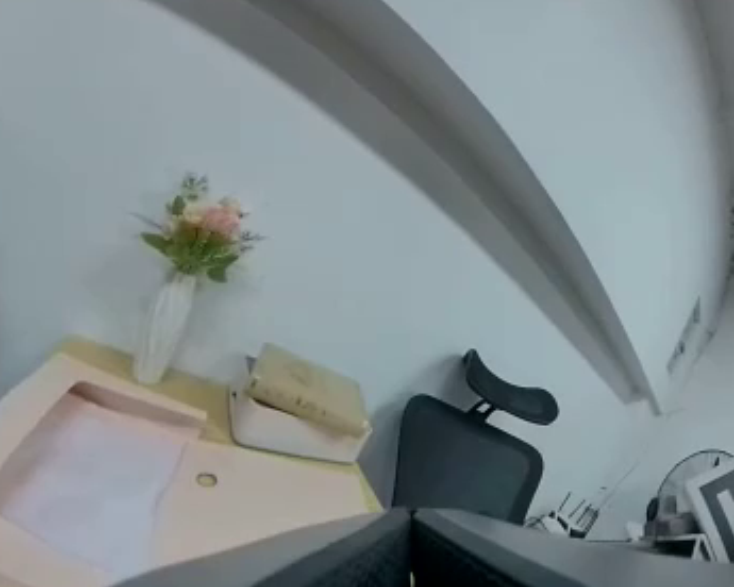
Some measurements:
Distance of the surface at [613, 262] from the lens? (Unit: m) ~0.935 metres
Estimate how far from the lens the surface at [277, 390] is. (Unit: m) ~0.515 metres
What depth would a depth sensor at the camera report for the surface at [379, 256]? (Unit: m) ~0.766 metres
